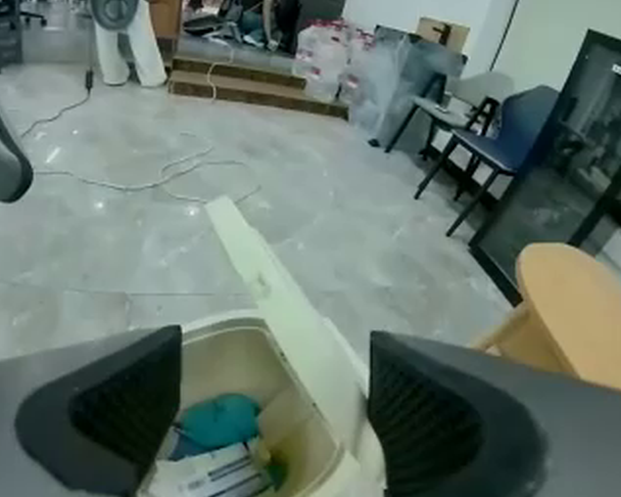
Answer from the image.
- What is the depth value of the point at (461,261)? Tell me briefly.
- Roughly 126.2 cm from the viewpoint.
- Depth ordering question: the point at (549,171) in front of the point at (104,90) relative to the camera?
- Yes
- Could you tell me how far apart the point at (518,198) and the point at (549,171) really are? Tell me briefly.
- 17.0 cm or so.
